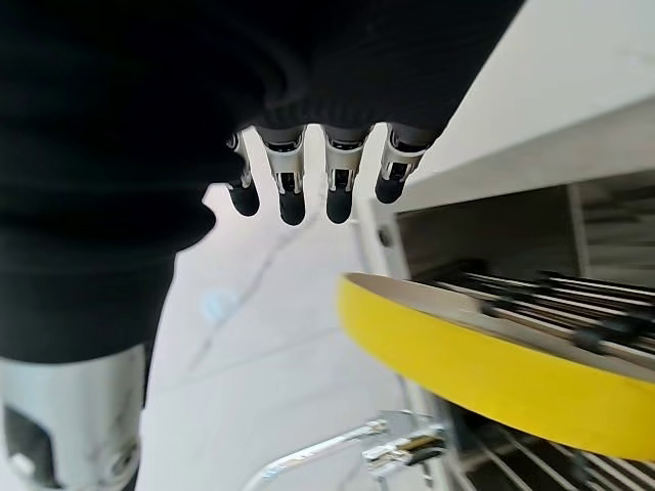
[INFO] 3D distance between the spot at pixel (130, 390) and the spot at pixel (338, 412): 49.0 centimeters.
[INFO] distance from camera to the spot at pixel (238, 203): 15.8 centimeters.
[INFO] depth to the spot at pixel (338, 412): 50.6 centimeters.
[INFO] camera depth of the spot at pixel (130, 390): 6.9 centimeters.
[INFO] more remote of the spot at pixel (473, 402) and the spot at pixel (303, 450): The spot at pixel (303, 450).
[INFO] the spot at pixel (206, 372) depth (from camera): 47.3 centimeters.
[INFO] the spot at pixel (399, 213) z-depth: 37.9 centimeters.
